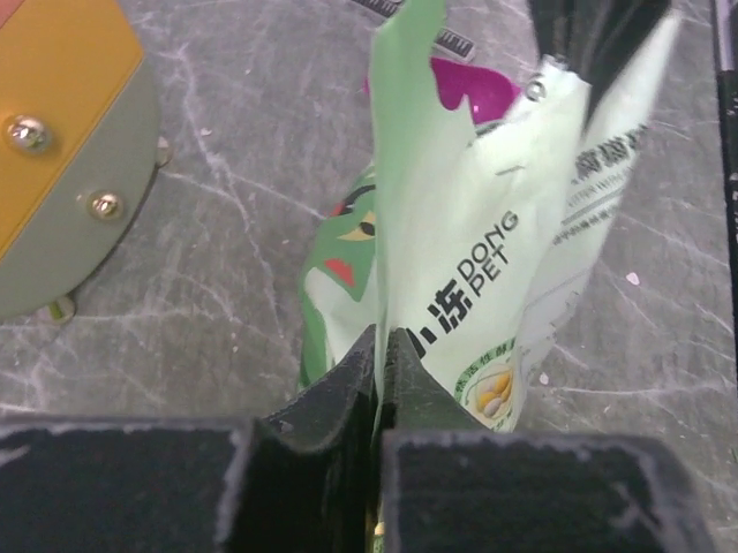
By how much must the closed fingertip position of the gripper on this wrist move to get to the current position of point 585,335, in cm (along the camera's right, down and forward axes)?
(15.3, 2.5, 20.4)

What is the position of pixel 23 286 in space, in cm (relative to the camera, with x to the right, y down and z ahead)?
(-22.4, 0.6, 34.0)

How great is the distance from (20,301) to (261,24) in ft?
1.12

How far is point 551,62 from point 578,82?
0.042 ft

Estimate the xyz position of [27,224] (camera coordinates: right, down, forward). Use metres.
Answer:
(-0.213, -0.033, 0.327)

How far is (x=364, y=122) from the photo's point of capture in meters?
0.45

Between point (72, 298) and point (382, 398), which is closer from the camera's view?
point (382, 398)

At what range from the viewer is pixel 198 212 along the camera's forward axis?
1.420 feet

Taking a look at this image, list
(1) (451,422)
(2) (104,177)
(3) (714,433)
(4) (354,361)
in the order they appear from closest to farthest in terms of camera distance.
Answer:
1. (1) (451,422)
2. (4) (354,361)
3. (3) (714,433)
4. (2) (104,177)

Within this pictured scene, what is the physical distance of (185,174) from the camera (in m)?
0.45

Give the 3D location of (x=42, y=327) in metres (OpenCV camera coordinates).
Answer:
(-0.254, 0.040, 0.407)

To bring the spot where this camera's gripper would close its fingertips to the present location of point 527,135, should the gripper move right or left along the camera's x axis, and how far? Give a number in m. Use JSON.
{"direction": "right", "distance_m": 0.045}

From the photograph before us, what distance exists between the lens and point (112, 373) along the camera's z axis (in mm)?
386

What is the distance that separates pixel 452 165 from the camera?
144 millimetres

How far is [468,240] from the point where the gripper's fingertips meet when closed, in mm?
39

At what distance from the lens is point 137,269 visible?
41.8cm

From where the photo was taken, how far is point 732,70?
0.42 m

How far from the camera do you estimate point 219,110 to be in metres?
0.47

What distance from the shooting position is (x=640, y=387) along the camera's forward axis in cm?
33.5

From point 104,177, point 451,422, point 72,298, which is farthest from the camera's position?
point 72,298

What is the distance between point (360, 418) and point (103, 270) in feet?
1.31

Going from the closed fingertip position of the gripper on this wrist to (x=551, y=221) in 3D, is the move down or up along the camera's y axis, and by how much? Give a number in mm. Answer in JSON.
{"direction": "up", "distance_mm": 37}

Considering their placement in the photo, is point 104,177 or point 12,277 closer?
point 12,277

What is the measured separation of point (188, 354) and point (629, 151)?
0.33 meters

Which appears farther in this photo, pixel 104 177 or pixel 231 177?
pixel 231 177

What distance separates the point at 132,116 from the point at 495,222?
0.33 metres
